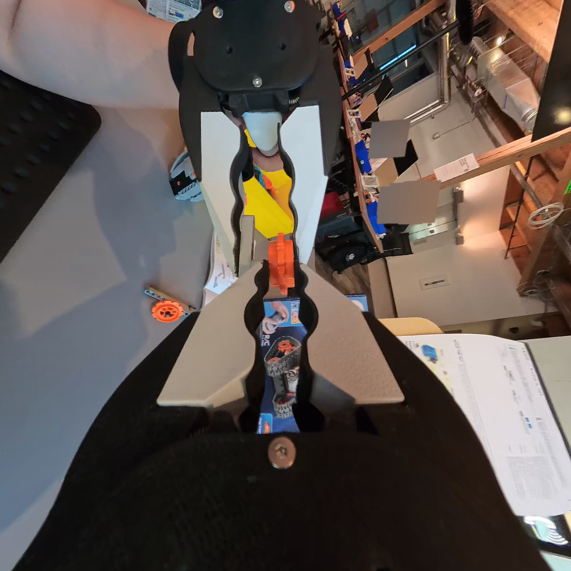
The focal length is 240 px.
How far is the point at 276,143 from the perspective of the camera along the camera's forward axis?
17.4cm

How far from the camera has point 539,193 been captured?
13.943ft

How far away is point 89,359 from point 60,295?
76mm

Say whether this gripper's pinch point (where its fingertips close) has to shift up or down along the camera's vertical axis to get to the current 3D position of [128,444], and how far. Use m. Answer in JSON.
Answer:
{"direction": "down", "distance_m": 0.050}

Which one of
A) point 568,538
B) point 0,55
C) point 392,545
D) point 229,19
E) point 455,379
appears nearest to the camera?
point 392,545

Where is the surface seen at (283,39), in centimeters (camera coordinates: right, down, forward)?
(-0.1, -13.9, 13.5)

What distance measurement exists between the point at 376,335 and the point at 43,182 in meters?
0.362

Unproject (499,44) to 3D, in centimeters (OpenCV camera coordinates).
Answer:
(360.7, -405.7, 403.3)

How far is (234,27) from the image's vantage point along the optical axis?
0.136m

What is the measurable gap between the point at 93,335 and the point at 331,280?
2.999m

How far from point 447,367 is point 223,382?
21.32 inches

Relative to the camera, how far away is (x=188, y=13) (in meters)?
1.102

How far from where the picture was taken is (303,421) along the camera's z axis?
40.8 cm

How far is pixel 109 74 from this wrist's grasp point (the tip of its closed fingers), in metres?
0.262

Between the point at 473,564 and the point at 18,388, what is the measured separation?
0.333m

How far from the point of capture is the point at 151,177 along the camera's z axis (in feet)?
1.286

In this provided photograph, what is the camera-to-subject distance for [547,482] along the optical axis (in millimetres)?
392

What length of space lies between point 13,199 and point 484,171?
4.121m

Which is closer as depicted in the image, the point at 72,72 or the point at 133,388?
the point at 133,388

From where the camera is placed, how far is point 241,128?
145mm

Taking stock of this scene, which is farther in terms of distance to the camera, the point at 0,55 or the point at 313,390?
the point at 0,55

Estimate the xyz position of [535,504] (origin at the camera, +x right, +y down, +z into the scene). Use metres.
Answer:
(0.386, 0.339, 0.370)

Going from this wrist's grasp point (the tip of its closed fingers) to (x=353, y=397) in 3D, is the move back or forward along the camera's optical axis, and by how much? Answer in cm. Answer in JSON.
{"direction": "back", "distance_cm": 8.9}

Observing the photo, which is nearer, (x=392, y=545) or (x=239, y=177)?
(x=392, y=545)

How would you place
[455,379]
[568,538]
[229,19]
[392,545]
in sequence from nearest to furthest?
[392,545] → [229,19] → [455,379] → [568,538]

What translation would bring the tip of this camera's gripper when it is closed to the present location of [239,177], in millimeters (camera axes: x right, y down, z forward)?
(-30, -60, 10)

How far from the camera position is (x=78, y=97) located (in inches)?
9.87
